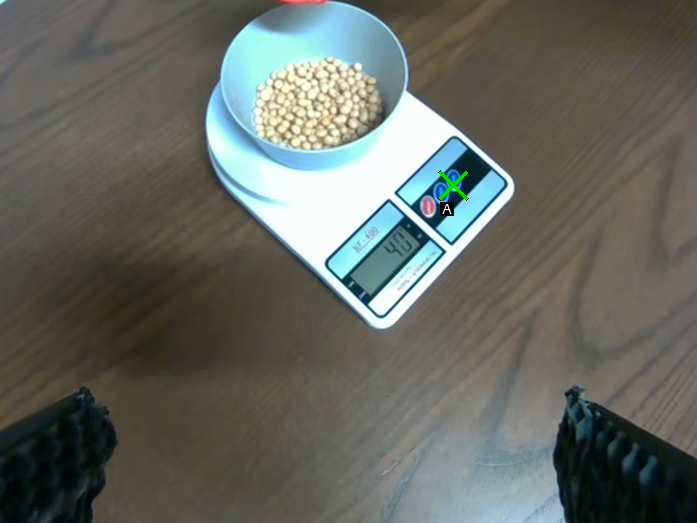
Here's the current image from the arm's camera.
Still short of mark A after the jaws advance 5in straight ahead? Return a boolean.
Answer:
true
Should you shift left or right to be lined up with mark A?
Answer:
right
